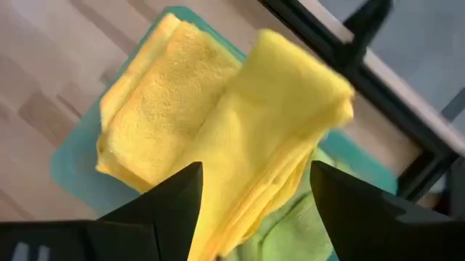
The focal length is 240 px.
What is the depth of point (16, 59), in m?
0.259
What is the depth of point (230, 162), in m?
0.196
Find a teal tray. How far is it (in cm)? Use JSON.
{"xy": [100, 191], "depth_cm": 27.0}
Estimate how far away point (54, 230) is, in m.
0.034
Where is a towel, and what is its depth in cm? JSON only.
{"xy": [157, 104], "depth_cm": 20.6}
